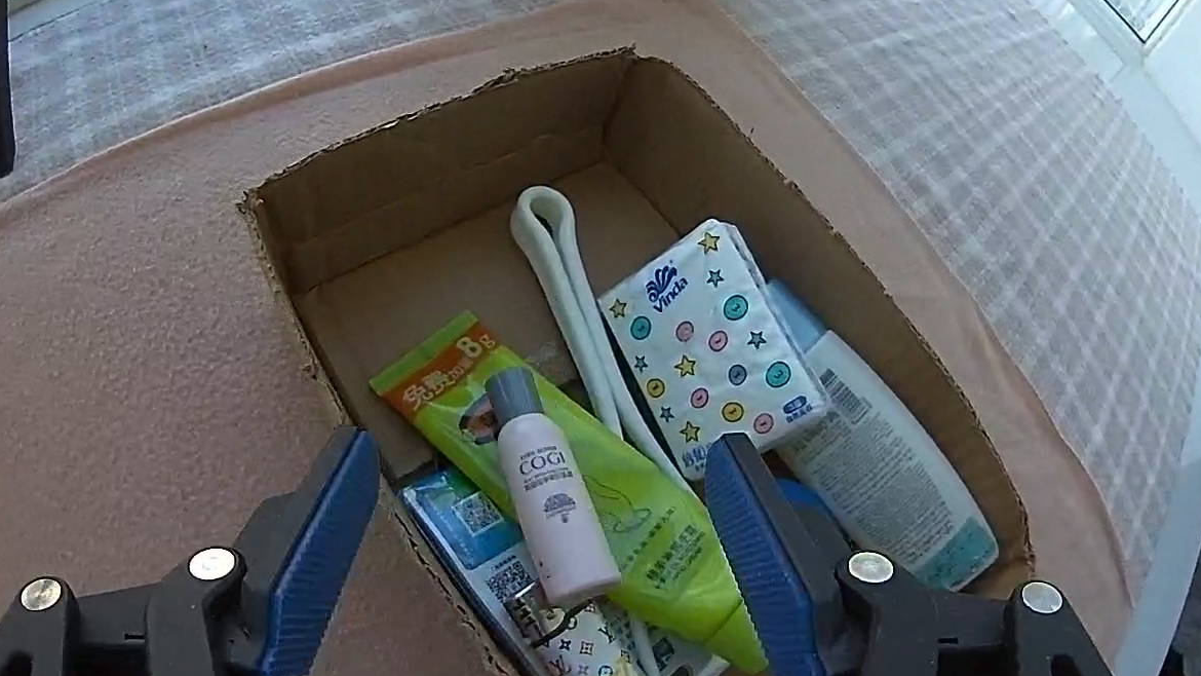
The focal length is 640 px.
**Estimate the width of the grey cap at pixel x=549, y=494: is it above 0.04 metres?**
No.

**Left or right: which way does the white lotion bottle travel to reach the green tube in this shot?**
Left.

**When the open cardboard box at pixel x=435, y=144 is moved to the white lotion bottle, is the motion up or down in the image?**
Down.

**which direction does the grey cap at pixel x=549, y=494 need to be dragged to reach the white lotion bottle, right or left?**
Right.

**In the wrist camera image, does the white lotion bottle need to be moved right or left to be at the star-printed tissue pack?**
Left.

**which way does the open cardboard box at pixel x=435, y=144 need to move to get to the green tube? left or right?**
Right.

